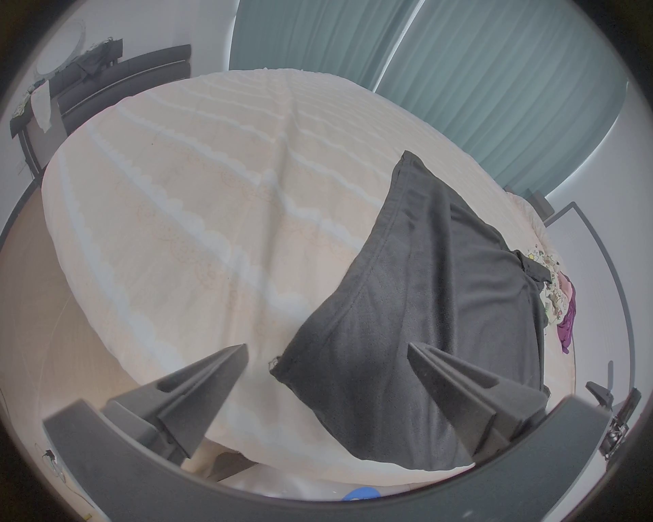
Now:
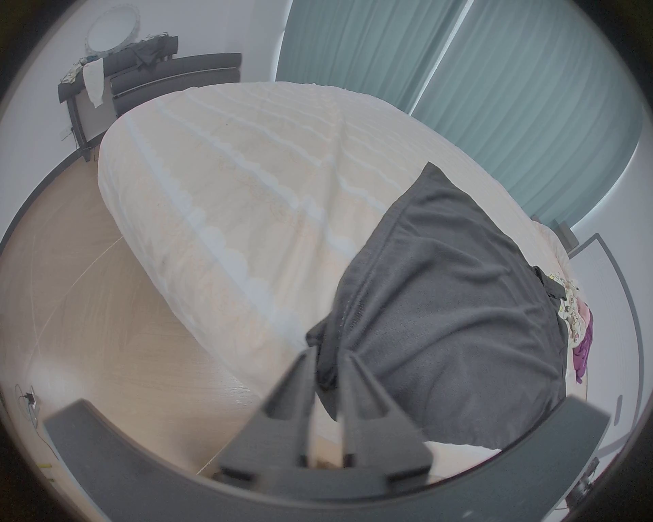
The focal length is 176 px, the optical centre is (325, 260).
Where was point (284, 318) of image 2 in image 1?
[237, 413]
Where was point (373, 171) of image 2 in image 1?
[330, 177]
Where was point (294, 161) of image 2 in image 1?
[225, 185]
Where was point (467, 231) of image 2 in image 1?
[446, 234]
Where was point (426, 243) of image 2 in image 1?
[398, 274]
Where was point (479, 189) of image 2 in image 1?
[453, 170]
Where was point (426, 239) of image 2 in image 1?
[397, 269]
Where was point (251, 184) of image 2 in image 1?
[172, 238]
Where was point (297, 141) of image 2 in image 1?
[232, 152]
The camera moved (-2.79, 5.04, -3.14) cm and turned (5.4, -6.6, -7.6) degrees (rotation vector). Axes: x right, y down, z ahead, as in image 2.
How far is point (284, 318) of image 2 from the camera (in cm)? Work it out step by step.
In image 1: (237, 413)
Lens distortion: too large to triangulate
Depth ≈ 10.2 cm
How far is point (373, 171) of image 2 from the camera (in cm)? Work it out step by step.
In image 1: (330, 177)
Lens distortion: too large to triangulate
Depth ≈ 22.7 cm
